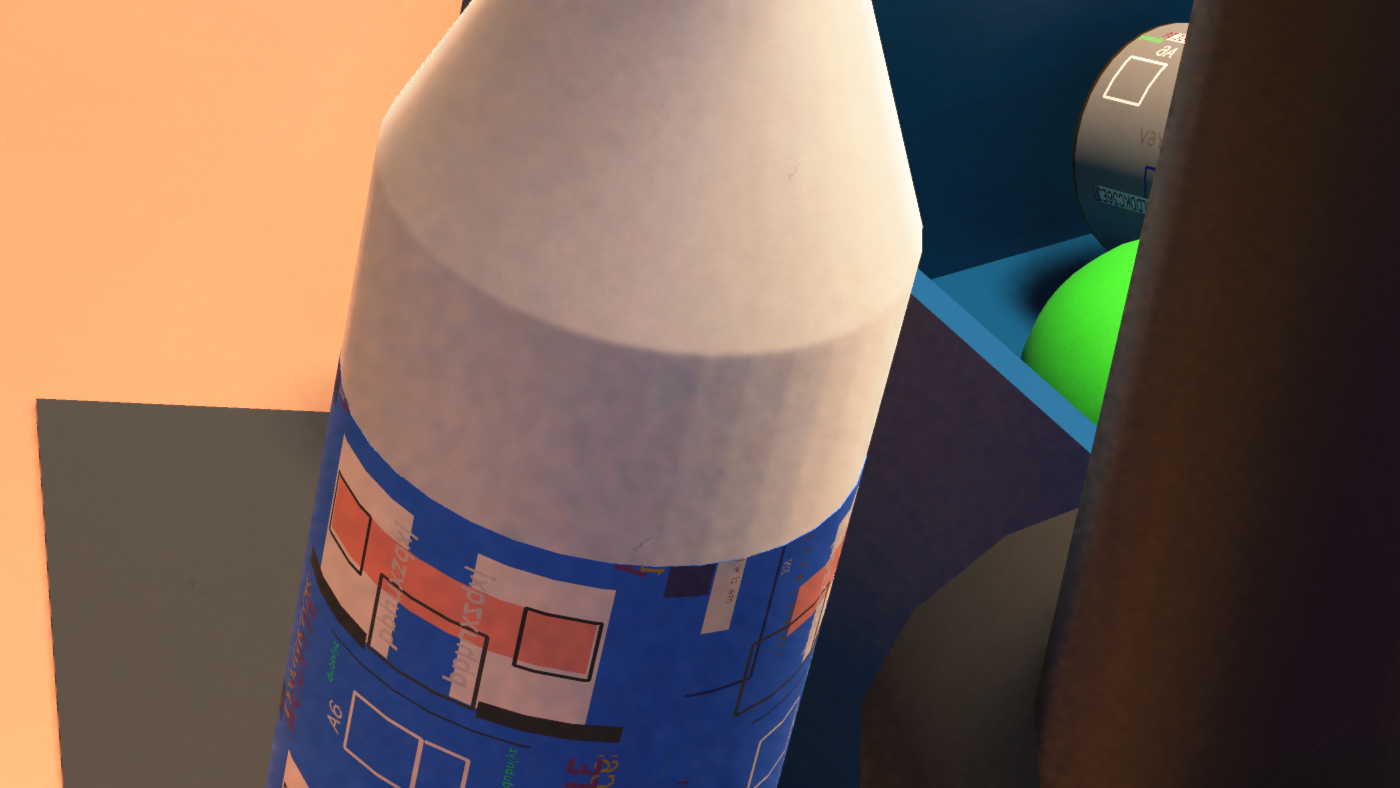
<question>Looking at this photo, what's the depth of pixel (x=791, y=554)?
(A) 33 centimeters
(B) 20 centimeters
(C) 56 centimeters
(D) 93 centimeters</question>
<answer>C</answer>
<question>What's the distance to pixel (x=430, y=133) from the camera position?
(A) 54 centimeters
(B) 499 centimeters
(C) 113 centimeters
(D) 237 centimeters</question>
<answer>A</answer>
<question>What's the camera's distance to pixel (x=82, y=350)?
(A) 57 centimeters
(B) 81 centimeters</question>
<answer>B</answer>
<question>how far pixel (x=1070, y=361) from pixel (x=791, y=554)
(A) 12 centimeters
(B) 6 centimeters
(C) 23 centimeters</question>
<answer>C</answer>
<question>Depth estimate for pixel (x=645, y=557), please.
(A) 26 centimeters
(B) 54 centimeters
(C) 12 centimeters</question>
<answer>B</answer>
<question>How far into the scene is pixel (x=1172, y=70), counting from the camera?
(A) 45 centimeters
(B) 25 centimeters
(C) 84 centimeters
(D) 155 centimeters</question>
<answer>C</answer>
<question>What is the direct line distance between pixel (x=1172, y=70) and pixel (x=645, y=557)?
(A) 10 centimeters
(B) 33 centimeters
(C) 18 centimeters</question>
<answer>B</answer>
